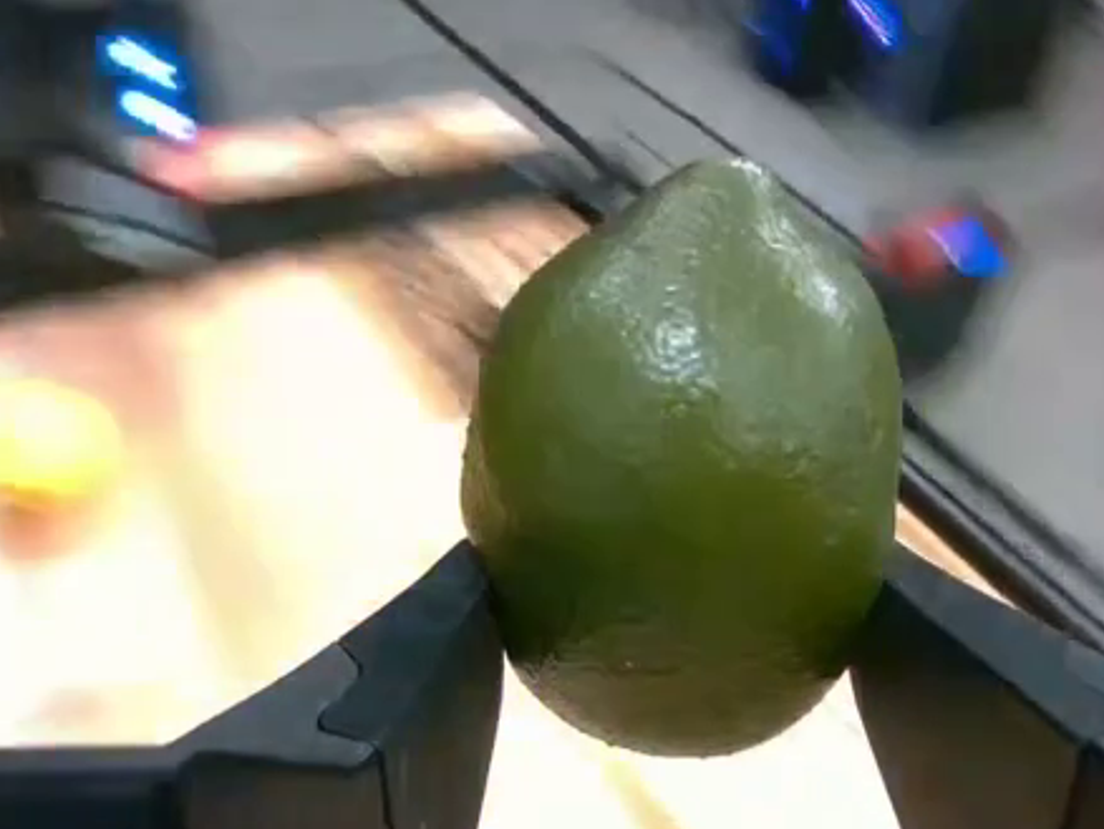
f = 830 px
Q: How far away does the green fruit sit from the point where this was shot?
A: 7.4 cm.
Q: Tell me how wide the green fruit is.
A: 4.4 cm.
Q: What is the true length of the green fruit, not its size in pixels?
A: 6.2 cm.
